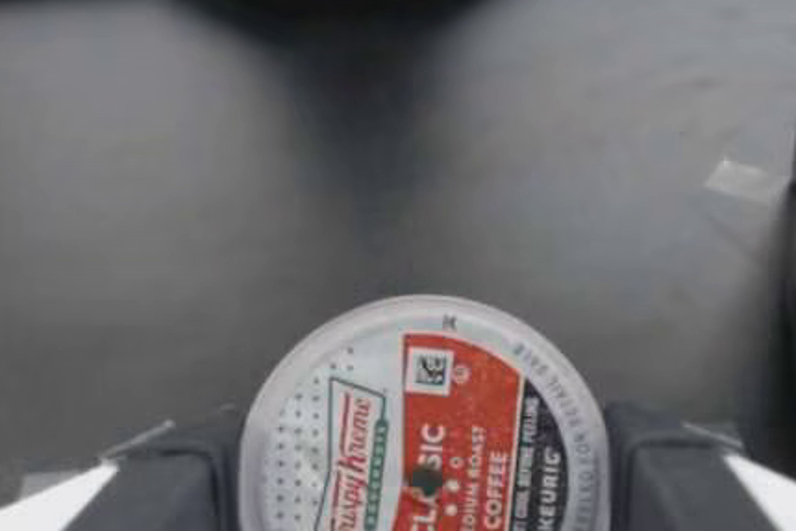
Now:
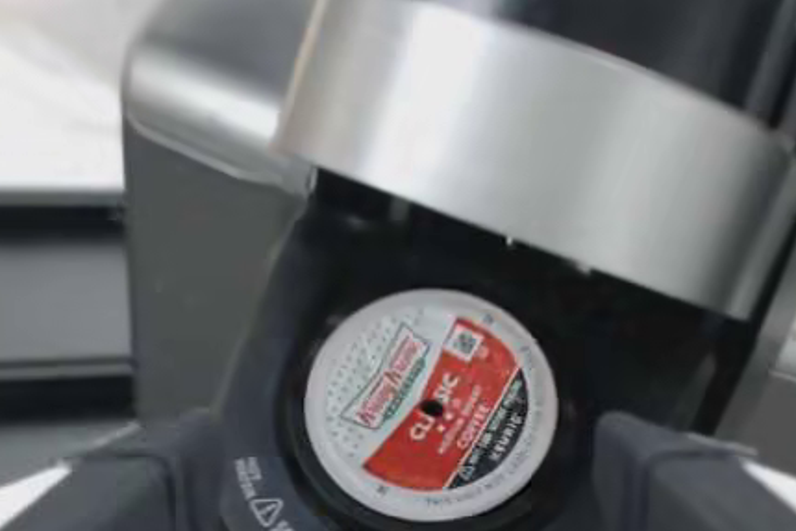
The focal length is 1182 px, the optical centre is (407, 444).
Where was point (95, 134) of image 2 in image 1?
out of view
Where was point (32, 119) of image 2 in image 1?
out of view
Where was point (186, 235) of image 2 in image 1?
out of view
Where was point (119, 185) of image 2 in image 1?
out of view
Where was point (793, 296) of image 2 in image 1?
out of view
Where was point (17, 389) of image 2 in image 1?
out of view
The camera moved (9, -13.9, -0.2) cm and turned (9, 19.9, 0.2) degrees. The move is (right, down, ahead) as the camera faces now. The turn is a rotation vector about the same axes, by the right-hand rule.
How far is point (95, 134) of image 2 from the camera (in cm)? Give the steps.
Same point in image 1: out of view, so can't triangulate
Estimated depth ≈ 81.5 cm
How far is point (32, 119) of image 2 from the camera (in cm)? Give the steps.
Same point in image 1: out of view, so can't triangulate
Estimated depth ≈ 81.0 cm
